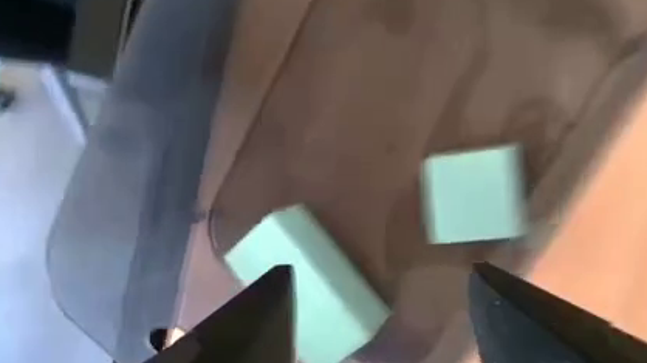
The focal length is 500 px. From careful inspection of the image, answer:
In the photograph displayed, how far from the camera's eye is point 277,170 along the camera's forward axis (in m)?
0.225

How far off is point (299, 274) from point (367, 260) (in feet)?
0.124

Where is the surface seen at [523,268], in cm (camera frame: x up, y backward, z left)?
(-3.4, -19.0, -7.8)

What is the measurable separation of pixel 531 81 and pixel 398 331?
0.371 feet

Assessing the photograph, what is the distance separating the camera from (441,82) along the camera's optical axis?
197 millimetres

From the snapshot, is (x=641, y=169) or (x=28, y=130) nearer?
(x=641, y=169)

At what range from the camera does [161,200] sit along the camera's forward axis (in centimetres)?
23.2

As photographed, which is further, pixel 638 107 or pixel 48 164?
pixel 48 164

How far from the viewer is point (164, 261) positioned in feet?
0.785

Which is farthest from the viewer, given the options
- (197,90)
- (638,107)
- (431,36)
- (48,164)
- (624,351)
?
(48,164)

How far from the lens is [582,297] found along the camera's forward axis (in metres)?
0.183

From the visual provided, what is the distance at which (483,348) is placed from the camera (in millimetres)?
97

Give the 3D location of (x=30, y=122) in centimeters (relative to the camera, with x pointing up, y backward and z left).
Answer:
(15.0, -129.5, 75.2)

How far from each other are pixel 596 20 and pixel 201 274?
19.8 centimetres

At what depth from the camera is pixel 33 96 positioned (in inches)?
50.44

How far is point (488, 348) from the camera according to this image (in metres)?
0.095

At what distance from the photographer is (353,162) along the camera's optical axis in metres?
0.211

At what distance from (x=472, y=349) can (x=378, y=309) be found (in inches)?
1.72

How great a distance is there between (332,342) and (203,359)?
0.402 feet

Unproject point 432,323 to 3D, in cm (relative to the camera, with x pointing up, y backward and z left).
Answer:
(-5.9, -20.3, -4.5)

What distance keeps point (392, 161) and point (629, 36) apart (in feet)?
0.314

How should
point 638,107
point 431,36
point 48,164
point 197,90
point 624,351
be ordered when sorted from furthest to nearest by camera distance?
1. point 48,164
2. point 197,90
3. point 431,36
4. point 638,107
5. point 624,351

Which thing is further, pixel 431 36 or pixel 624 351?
pixel 431 36
